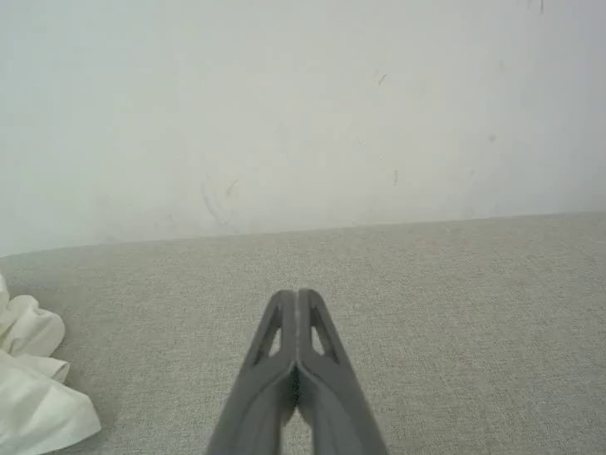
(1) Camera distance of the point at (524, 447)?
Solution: 20.7 centimetres
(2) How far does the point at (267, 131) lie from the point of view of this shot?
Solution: 54.2 centimetres
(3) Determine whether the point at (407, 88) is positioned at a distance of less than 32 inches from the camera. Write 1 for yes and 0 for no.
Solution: 1
